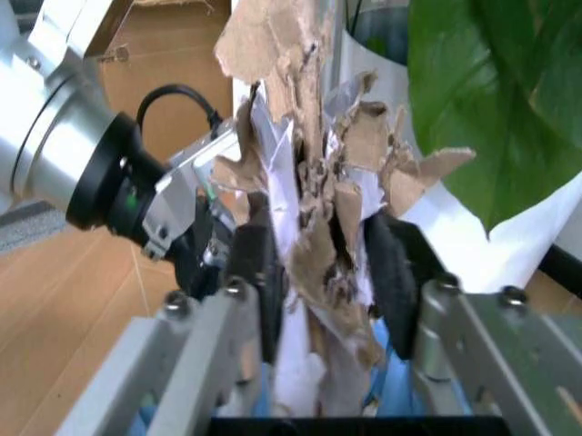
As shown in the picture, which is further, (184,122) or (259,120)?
(184,122)

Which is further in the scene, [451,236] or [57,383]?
[57,383]

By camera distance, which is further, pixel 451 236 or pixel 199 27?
pixel 199 27

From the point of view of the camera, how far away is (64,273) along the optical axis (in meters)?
0.700

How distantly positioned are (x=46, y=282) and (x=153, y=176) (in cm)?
68.8

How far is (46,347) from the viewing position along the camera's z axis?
0.587 metres

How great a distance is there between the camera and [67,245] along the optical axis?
2.494 feet

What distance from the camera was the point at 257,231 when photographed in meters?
0.114

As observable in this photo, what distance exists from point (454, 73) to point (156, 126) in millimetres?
749

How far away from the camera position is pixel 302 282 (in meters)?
0.103

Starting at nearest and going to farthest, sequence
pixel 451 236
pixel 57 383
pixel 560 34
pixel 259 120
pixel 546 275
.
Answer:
pixel 259 120, pixel 560 34, pixel 451 236, pixel 57 383, pixel 546 275

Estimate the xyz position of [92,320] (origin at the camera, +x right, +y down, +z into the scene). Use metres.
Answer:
(-0.418, 0.161, 0.625)

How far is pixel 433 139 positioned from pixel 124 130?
0.791ft

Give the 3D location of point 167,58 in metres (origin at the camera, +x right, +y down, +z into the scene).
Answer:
(-0.300, -0.308, 0.736)

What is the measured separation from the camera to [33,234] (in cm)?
77.8

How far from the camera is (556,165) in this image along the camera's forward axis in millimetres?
206

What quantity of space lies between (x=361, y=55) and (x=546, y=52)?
191 mm

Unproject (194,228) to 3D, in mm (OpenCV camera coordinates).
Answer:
(-66, 4, 208)

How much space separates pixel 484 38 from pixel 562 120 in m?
0.071

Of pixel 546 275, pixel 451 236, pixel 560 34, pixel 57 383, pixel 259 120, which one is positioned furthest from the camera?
pixel 546 275

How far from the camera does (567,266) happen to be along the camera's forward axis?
2.141 feet

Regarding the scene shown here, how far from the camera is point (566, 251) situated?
65.5 centimetres

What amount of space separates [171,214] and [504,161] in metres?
0.253
